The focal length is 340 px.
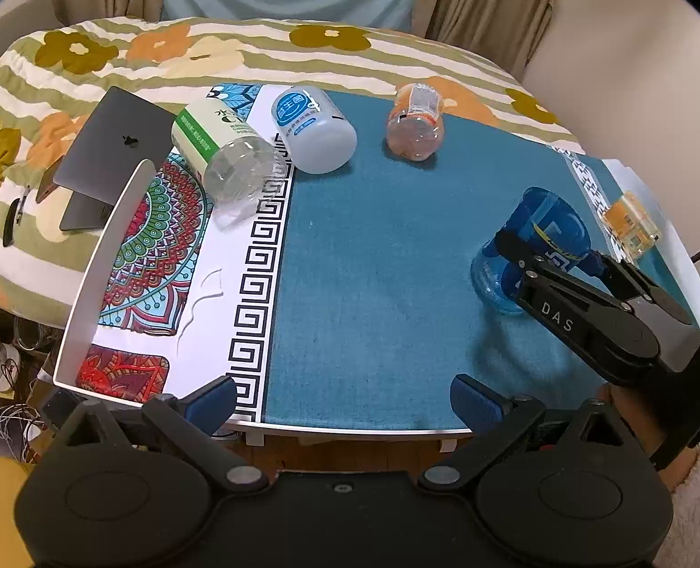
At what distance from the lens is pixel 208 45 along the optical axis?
2.548 feet

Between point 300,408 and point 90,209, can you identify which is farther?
point 90,209

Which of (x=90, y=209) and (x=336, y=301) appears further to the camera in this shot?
(x=90, y=209)

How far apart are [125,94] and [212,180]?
543 mm

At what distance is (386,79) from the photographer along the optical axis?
79.5 centimetres

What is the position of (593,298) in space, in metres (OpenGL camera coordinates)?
(0.133, -0.006, -0.148)

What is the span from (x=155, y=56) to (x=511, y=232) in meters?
1.14

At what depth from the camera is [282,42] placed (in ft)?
2.70

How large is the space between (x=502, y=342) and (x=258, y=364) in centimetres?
18.5

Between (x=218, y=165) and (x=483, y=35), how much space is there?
1583mm

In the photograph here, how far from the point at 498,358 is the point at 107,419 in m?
0.25

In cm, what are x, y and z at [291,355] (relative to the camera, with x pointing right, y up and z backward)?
(-3.9, -4.7, -21.4)

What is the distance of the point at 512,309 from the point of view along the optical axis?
0.808 feet

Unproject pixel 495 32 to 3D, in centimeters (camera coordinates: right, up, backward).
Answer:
(67.6, 117.7, -112.1)

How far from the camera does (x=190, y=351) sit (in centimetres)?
19.9

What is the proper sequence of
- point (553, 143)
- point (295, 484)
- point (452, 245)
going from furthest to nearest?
point (553, 143), point (452, 245), point (295, 484)

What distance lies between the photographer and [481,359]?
236 millimetres

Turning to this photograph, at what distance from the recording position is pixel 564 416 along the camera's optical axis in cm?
8.1

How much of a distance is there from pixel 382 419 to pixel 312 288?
0.10 metres

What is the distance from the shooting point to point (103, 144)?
42.1cm

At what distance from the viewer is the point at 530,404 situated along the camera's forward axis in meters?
0.09

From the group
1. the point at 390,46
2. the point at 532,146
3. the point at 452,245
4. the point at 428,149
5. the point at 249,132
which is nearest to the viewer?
the point at 249,132
